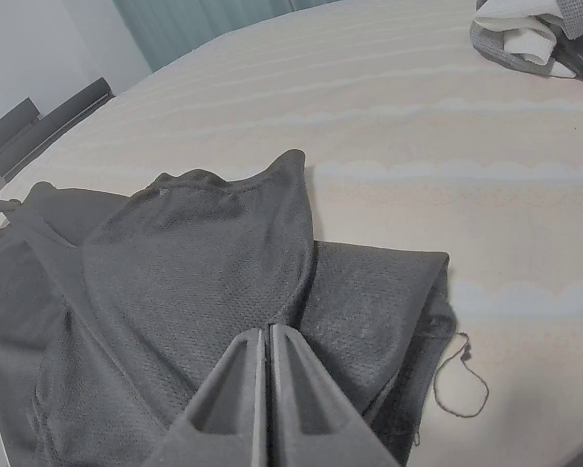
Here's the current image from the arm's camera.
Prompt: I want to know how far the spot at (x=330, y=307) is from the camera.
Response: 10.8 cm

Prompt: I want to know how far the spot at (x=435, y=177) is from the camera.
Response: 14.6 cm

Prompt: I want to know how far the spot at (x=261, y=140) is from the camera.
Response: 23.7 cm

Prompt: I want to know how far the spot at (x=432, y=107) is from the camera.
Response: 18.8 cm

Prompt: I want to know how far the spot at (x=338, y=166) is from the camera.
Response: 17.9 cm

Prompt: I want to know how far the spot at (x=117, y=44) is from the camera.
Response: 165.3 cm

